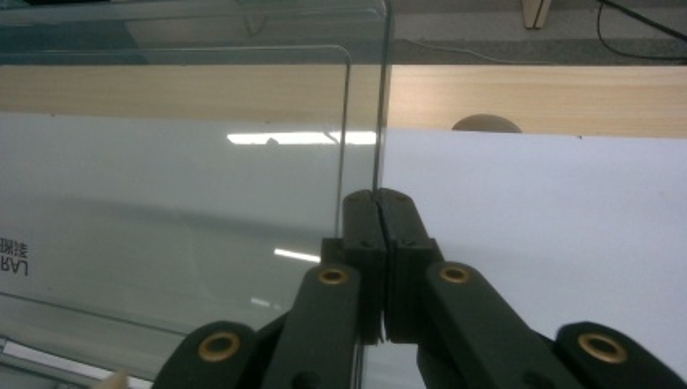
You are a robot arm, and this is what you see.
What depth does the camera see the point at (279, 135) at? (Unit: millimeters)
It's 235 mm away.
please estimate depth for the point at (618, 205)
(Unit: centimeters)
Roughly 17.8 cm from the viewpoint.
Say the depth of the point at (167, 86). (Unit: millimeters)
Approximately 333 mm.
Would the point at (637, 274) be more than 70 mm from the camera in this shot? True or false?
true
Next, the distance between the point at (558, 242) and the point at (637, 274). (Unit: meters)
It's about 0.033 m.
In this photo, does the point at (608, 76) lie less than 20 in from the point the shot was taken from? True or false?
true
